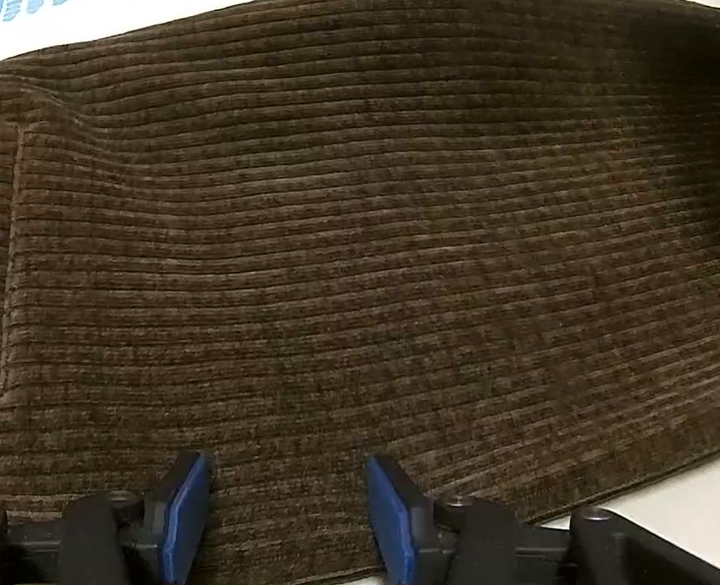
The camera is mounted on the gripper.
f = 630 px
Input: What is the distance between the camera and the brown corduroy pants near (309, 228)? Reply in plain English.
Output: Roughly 21.1 centimetres from the viewpoint.
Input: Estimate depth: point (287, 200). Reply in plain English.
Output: 21.5 centimetres.
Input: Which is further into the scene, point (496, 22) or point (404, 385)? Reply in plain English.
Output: That would be point (496, 22).
